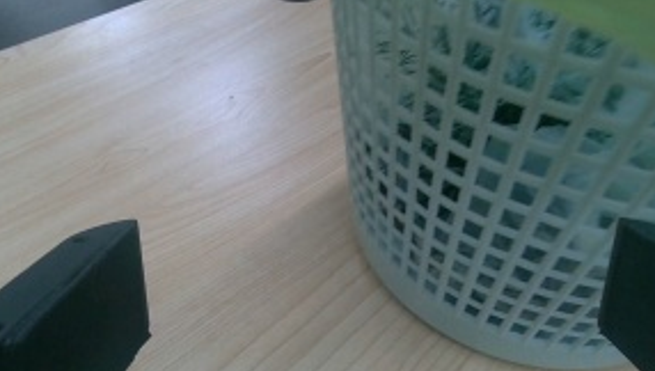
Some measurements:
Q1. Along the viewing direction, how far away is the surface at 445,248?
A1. roughly 184 mm

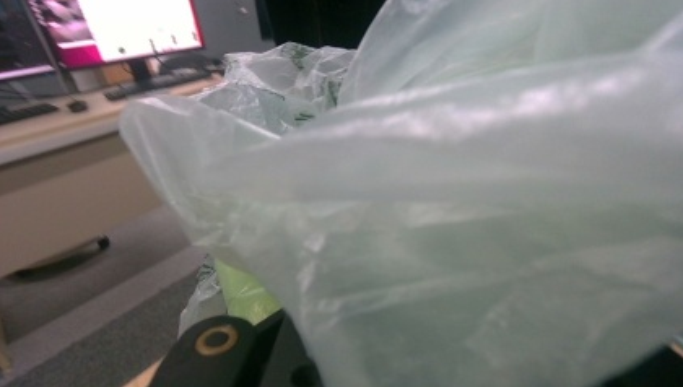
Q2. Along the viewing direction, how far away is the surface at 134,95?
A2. roughly 1502 mm

